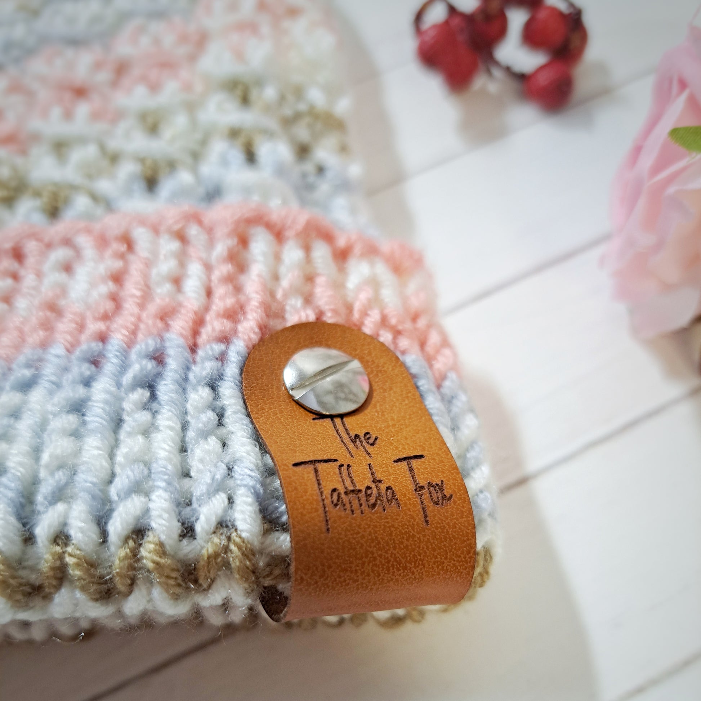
Check which of the red berry near column 549, row 85 and the brown leather tag near column 361, row 486 is farther from the camera. Reply in plain English.

the red berry

How wide is the silver rivet near column 326, row 380, for grasping purposes? Roughly is fine. Reply in plain English.

It's about 11 millimeters across.

Quick check: width of the brown leather tag near column 361, row 486? Roughly is fine. Reply in plain English.

About 21 millimeters, judging by the image.

How far apart, point to point, are the brown leather tag near column 361, row 486 and the red berry near column 549, row 85? Roughly is fine. Reply in plain English.

Roughly 91 millimeters.

